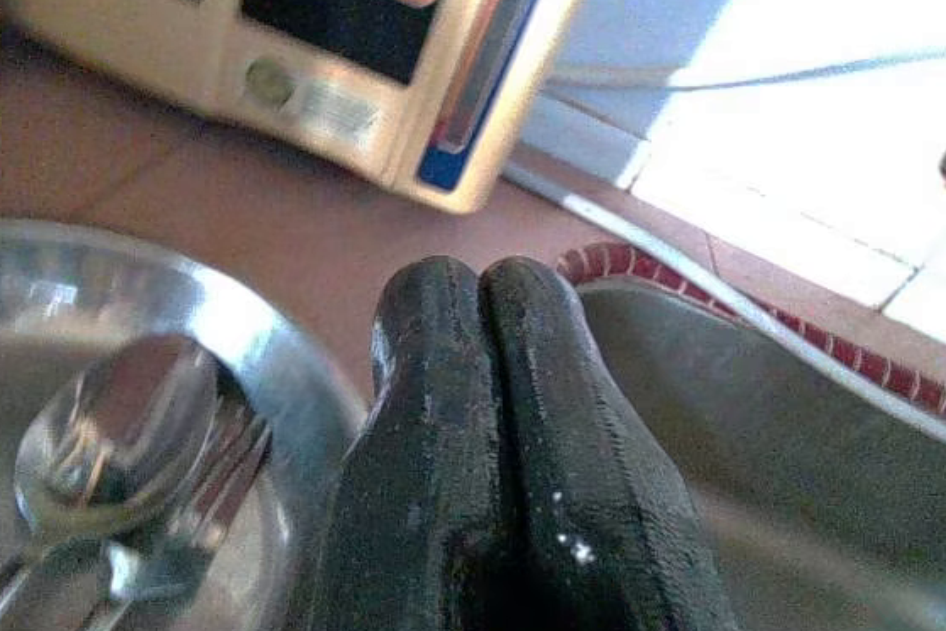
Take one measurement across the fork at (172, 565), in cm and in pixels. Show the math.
Real span ≈ 1.9 cm
Endpoints: (134, 533), (198, 586)
Span in pixels = √((198 − 134)² + (586 − 533)²) = 83 px
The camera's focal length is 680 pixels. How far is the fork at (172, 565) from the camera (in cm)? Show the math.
Depth = focal length × real span / span in pixels = 680 × 1.9 / 83 = 15.6 cm
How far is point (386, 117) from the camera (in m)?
0.277
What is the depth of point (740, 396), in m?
0.406
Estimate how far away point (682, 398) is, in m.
0.414
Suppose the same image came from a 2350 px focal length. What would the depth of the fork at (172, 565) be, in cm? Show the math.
Depth = focal length × real span / span in pixels = 2350 × 1.9 / 83 = 53.8 cm
